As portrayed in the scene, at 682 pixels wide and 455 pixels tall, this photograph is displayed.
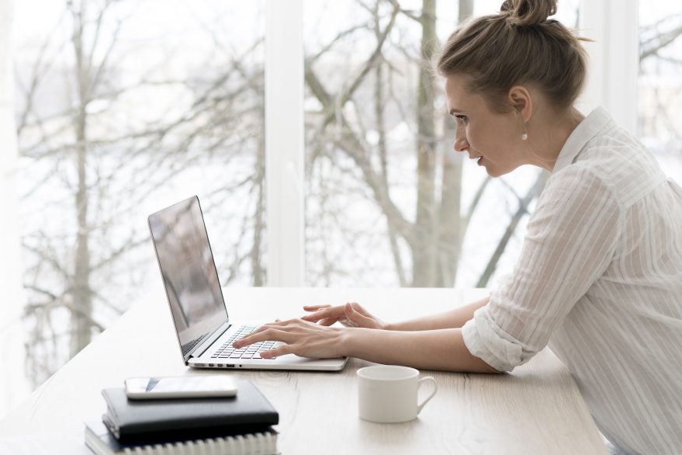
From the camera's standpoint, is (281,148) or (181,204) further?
(281,148)

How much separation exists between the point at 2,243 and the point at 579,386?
2.15 m

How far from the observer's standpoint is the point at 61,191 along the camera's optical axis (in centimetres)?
302

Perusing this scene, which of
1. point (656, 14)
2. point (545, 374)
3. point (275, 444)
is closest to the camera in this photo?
point (275, 444)

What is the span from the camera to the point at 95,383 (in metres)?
1.35

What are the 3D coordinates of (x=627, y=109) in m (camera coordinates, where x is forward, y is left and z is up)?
(2.84, -0.95, 0.39)

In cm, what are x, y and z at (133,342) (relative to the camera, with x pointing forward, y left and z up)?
(161, 39, -22)

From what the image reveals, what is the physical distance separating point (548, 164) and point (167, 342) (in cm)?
77

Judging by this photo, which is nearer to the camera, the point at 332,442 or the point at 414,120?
the point at 332,442

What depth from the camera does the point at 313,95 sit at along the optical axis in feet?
9.60

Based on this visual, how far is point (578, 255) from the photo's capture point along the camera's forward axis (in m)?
1.30

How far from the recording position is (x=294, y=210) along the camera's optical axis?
9.69ft

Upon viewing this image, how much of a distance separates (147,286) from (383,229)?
2.89 feet

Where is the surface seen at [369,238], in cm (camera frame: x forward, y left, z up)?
(299, -10, -4)

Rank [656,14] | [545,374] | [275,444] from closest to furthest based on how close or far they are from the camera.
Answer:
[275,444], [545,374], [656,14]

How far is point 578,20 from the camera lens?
9.35ft

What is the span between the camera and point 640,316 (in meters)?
1.35

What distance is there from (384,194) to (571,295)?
5.44ft

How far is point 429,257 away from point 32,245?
142 centimetres

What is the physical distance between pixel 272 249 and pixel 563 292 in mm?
1775

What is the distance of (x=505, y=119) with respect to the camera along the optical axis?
4.85 feet

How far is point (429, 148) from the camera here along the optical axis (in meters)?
2.90
